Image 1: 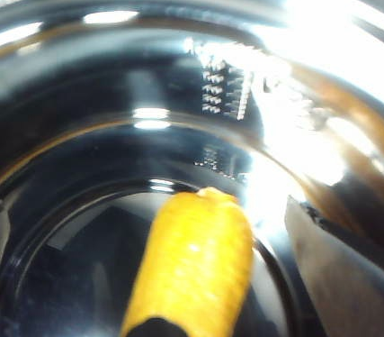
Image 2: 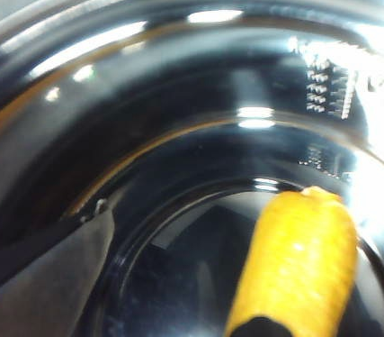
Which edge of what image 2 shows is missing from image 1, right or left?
Left.

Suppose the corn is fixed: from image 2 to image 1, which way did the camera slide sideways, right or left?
Right.

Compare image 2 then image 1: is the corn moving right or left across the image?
Left.

